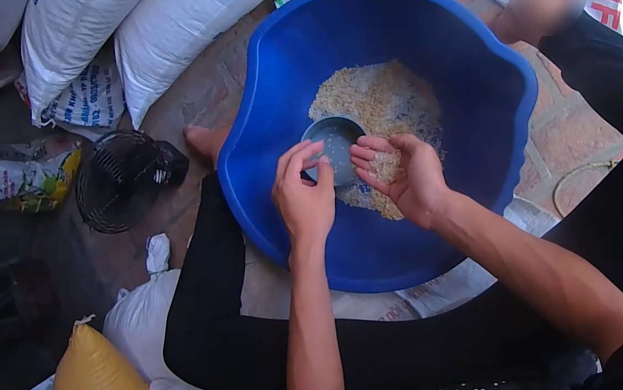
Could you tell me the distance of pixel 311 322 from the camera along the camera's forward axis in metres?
0.406

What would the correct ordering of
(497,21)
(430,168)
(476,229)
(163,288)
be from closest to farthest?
1. (476,229)
2. (430,168)
3. (497,21)
4. (163,288)

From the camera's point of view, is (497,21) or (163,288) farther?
(163,288)

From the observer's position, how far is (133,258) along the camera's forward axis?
954mm

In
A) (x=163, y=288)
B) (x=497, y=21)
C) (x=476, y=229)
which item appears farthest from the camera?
(x=163, y=288)

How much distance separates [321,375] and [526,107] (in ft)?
1.429

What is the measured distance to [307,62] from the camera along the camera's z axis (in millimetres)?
577

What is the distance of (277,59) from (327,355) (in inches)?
17.25

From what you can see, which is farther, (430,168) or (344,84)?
(344,84)

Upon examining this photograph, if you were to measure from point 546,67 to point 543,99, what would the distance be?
66 mm

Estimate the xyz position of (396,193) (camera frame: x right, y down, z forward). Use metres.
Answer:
(0.111, -0.002, 0.439)

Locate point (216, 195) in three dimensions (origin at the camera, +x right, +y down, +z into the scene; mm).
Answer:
(-174, 0, 606)

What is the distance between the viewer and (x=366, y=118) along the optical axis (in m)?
0.615

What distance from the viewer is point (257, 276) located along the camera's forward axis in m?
0.722

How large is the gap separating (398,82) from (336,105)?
4.89 inches

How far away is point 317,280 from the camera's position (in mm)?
421

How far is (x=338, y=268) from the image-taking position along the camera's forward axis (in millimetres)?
517

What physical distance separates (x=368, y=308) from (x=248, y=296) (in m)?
0.262

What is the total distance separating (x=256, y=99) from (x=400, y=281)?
34.7 centimetres

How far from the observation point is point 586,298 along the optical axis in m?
0.230

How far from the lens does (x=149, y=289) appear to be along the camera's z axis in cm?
69.4

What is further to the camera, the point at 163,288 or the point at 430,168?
the point at 163,288

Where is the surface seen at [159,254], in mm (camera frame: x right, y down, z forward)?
(-367, 133, 741)
